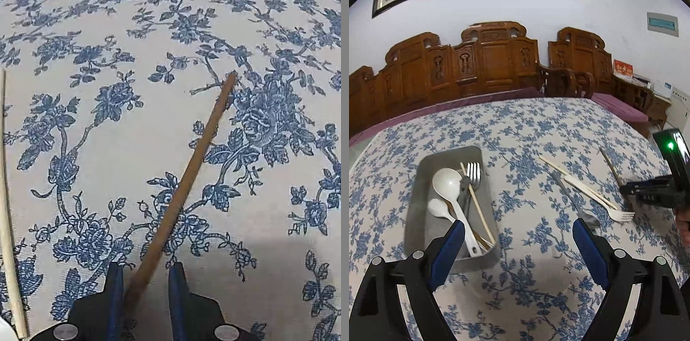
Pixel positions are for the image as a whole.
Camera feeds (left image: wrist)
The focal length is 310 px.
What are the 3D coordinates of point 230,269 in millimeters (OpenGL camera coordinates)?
(27, -43, -129)

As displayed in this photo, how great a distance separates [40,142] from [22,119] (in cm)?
2.7

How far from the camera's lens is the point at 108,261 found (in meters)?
0.130

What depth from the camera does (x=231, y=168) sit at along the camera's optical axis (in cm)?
16.0

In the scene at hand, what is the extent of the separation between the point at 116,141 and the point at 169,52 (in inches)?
3.56

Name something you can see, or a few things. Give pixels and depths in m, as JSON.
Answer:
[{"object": "pale chopstick", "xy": [2, 186], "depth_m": 0.150}, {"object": "brown chopstick", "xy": [188, 180], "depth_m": 0.155}]

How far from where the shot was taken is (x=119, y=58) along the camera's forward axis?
0.212 m

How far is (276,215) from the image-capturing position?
0.475 feet

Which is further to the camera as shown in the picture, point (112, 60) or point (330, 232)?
point (112, 60)

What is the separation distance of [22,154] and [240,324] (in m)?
0.144

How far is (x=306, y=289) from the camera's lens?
124 millimetres

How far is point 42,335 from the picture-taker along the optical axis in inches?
2.75

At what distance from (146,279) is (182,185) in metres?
0.050

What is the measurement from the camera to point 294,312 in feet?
0.388

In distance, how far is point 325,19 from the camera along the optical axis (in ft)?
0.891

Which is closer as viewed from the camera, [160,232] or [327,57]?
[160,232]

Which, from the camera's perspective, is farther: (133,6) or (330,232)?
(133,6)

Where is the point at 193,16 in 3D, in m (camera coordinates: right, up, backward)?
(0.022, 0.136, -0.250)
